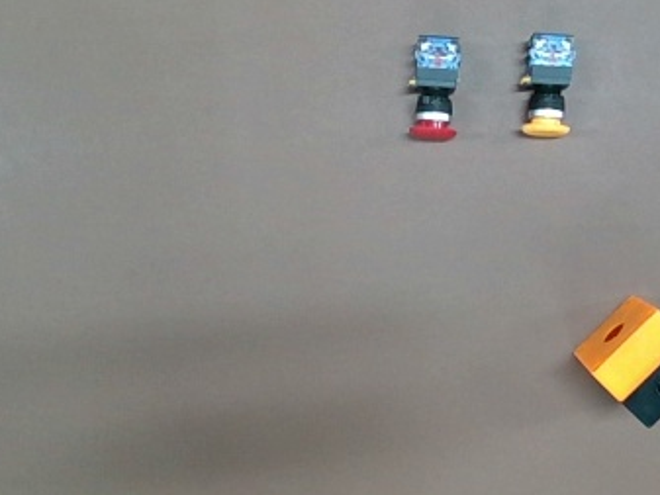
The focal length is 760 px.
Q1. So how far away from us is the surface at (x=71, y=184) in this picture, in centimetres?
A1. 66.5 cm

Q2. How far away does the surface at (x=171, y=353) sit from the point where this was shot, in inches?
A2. 26.3 in

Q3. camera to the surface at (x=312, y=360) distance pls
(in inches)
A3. 25.8 in

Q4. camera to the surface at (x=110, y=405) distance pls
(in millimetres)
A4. 680 mm

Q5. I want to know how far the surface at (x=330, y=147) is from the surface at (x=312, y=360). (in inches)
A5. 7.2 in

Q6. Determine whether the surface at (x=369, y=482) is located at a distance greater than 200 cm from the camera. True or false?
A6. false

